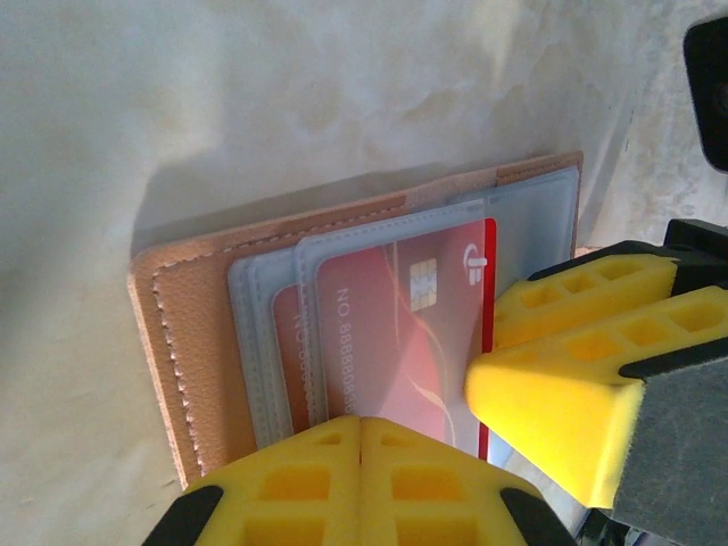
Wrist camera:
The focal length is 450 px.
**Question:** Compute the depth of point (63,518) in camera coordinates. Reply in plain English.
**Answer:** Maybe 6.8 cm.

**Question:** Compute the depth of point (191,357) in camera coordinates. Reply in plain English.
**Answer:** Maybe 7.4 cm.

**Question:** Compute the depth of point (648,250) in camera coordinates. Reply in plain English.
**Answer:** Maybe 13.3 cm.

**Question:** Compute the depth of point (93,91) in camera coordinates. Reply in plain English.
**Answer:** Maybe 6.1 cm.

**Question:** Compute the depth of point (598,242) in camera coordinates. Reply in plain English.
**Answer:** Maybe 21.3 cm.

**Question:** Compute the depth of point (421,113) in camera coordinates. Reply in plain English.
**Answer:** Maybe 10.9 cm.

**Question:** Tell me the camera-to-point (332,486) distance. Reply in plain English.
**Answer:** I'd say 6.6 cm.

